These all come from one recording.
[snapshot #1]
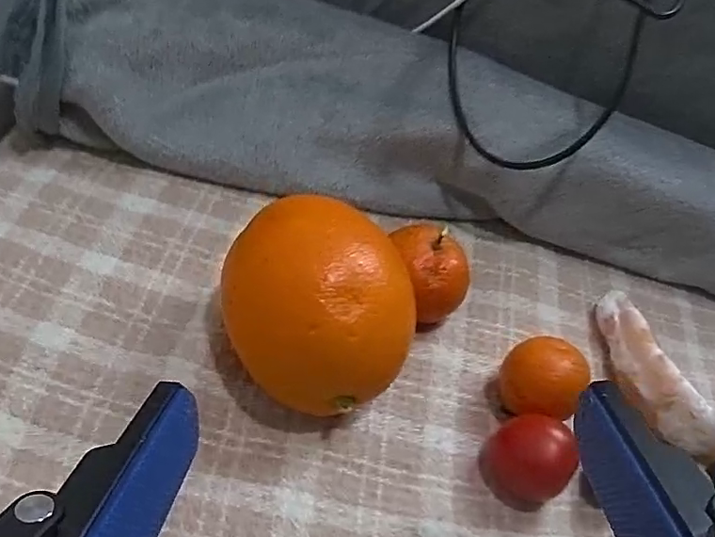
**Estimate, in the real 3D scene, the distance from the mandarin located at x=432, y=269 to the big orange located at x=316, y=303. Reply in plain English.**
Around 7.0 centimeters.

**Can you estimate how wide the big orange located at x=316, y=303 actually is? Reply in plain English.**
Close to 6.7 centimeters.

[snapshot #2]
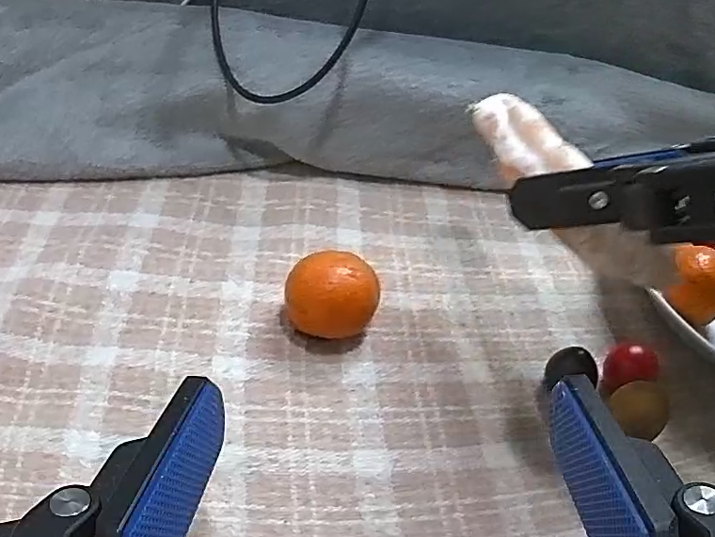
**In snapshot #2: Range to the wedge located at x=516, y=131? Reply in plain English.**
The wedge located at x=516, y=131 sits about 20.9 centimeters away.

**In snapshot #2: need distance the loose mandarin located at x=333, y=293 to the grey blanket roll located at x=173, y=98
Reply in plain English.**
13.2 centimeters or so.

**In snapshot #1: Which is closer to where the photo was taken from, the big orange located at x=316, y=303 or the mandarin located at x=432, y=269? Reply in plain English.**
The big orange sits closer.

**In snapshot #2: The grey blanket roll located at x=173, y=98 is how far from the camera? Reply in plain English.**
About 26.2 centimeters from the camera.

